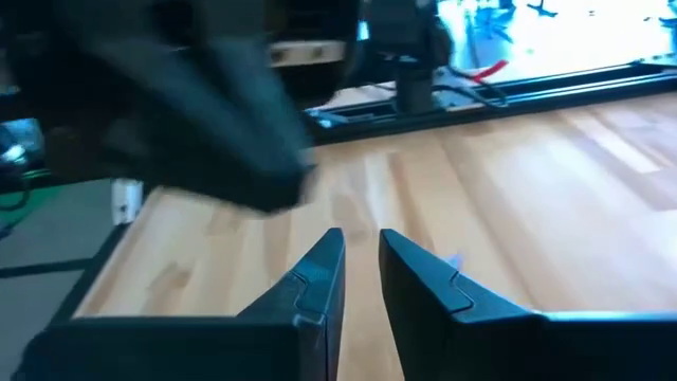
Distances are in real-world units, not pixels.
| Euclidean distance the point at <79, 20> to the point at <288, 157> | 59 mm |
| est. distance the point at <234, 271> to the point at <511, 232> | 249 mm |
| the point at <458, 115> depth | 459 mm |
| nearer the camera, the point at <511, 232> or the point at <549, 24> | the point at <511, 232> |
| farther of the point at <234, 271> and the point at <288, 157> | the point at <234, 271> |
